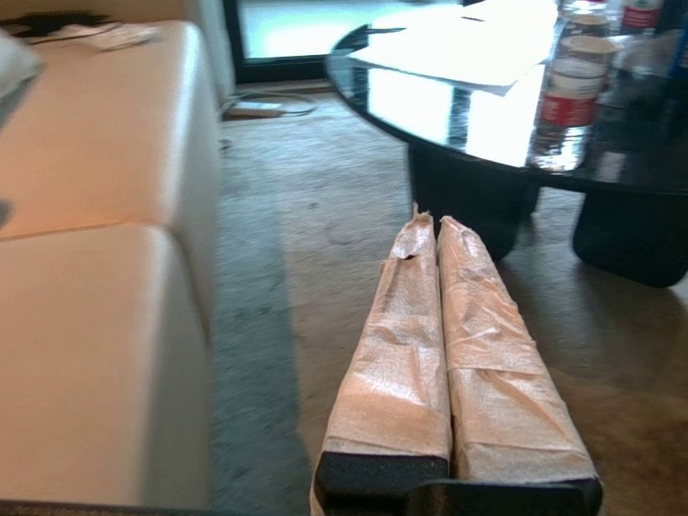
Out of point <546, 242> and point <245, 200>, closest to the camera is point <546, 242>.
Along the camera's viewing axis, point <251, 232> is 132 cm out.
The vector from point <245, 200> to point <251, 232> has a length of 15 cm.
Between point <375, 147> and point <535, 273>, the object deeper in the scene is point <375, 147>.
